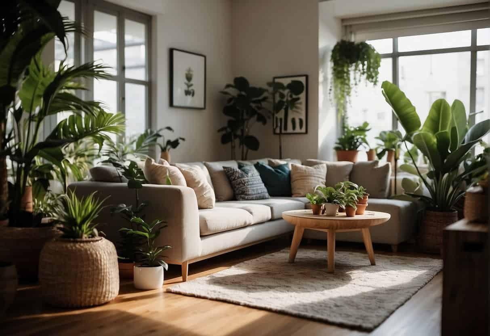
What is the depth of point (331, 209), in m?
4.262
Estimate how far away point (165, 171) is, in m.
4.320
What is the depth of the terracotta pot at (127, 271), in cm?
398.2
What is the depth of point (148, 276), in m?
3.709
